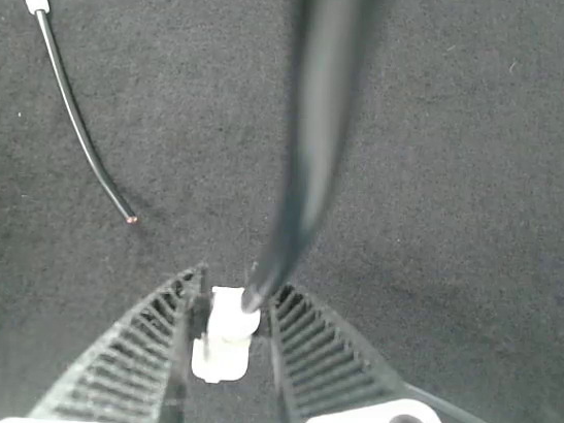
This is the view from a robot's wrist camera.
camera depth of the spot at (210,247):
0.207 m
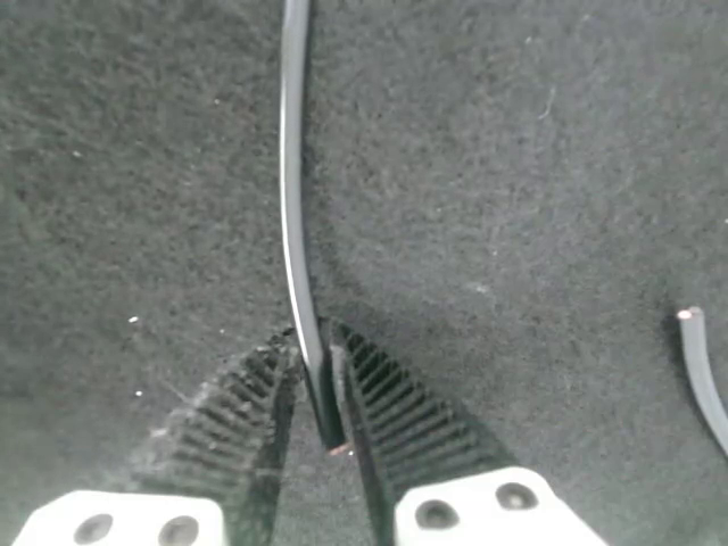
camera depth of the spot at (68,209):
0.107 m
